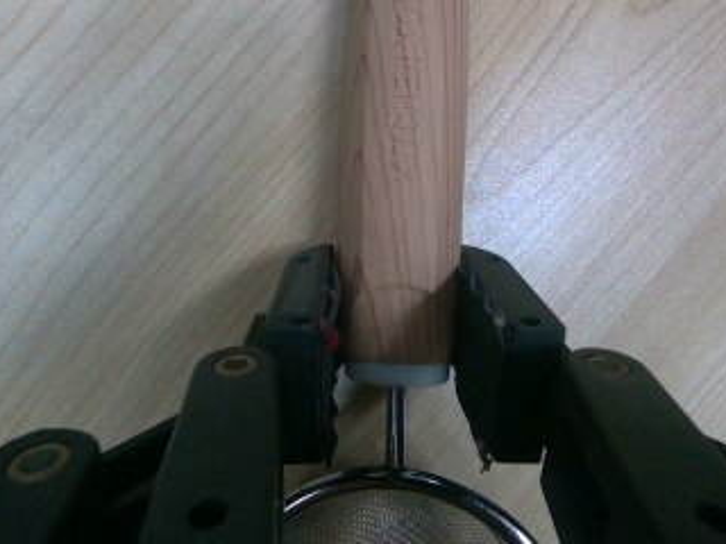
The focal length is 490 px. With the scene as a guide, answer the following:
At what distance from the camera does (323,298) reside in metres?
0.078

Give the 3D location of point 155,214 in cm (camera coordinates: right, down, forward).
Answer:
(-4.4, -1.2, 10.3)

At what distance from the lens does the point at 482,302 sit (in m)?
0.076

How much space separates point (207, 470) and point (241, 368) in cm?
1.9

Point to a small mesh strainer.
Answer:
(400, 513)

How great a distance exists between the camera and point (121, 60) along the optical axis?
3.94 inches

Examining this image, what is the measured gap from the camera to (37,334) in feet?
0.331

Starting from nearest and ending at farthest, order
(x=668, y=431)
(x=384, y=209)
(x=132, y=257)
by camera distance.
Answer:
1. (x=668, y=431)
2. (x=384, y=209)
3. (x=132, y=257)

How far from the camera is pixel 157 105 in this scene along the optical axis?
102 mm

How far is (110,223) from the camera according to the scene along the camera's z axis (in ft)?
0.334

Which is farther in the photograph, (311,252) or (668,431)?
(311,252)

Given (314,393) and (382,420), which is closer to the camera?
(314,393)

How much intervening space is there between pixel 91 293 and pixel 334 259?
52 mm

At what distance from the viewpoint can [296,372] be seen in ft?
0.234

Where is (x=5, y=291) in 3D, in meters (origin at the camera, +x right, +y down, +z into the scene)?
(-0.074, 0.004, 0.099)

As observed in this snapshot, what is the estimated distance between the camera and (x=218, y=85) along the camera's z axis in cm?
10.4
